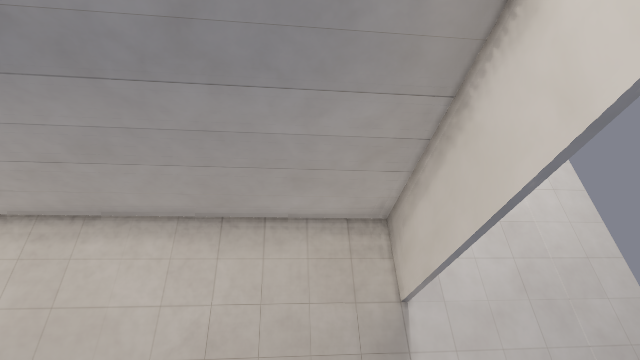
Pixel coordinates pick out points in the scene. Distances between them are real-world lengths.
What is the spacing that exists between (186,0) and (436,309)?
7.157ft

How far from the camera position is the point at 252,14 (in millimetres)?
1261

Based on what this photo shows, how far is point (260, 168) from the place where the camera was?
2.030m

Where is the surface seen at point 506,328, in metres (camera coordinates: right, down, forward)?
(1.201, 0.957, 2.255)

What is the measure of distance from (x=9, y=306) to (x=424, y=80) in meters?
2.580

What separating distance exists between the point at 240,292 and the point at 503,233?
6.469 ft

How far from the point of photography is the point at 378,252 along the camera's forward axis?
2459mm

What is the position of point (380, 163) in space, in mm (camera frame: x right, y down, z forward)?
(353, -96, 2044)

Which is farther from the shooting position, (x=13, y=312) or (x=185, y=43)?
(x=13, y=312)

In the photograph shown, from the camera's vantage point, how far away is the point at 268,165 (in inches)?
79.13

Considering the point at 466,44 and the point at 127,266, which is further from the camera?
the point at 127,266

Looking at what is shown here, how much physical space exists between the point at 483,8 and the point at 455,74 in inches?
11.72

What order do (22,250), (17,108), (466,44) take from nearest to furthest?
(466,44) < (17,108) < (22,250)

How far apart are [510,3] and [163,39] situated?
1279mm

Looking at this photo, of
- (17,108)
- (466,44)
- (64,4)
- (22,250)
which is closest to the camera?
(64,4)

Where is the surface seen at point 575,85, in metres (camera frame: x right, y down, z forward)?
(0.705, -0.261, 0.966)

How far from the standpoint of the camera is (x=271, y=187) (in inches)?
86.64

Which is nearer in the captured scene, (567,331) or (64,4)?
(64,4)

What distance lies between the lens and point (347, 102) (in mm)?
1635

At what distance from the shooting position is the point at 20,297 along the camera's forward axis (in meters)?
2.050

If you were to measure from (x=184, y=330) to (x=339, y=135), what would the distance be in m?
1.443

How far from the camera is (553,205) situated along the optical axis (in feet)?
9.397

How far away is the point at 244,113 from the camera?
1.663 meters
